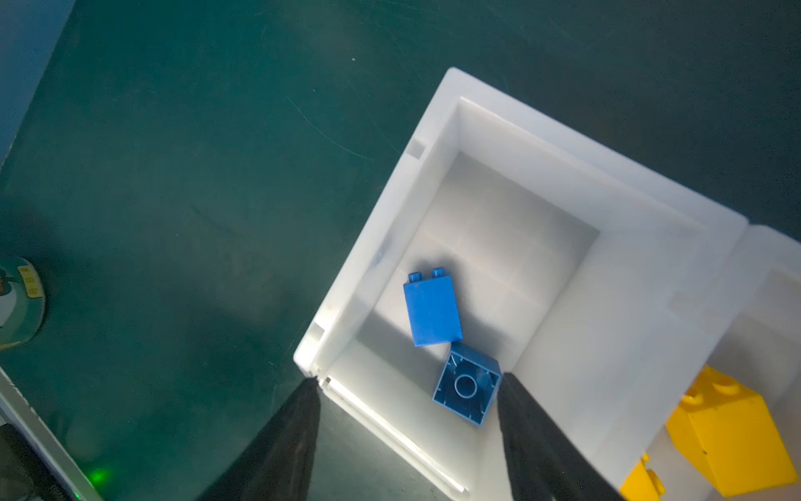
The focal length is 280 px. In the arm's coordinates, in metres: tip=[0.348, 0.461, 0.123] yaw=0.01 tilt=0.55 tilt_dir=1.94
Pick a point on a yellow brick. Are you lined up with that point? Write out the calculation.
Yellow brick: at (721, 428)
Where the gripper would land: (428, 324)
Offset right in the image ≈ 0.143 m
Offset up in the image ≈ -0.036 m
Image right, in the arm's axes = (cos(yaw), sin(yaw)) = (cos(0.01), sin(0.01)) = (1.000, 0.010)
Image up, in the arm's axes = (-sin(yaw), cos(yaw)) = (-0.010, 1.000)
Move = offset right × image right + offset up × image up = 0.143 × (1.000, 0.010) + (-0.036) × (-0.010, 1.000) = (0.143, -0.035) m
Target = tip + move = (0.348, 0.461) + (0.143, -0.035) = (0.491, 0.426) m
Distance to move = √(0.143² + (-0.035)²) = 0.147 m
Lined up (within 0.02 m)? 0.147 ≥ 0.02, so no
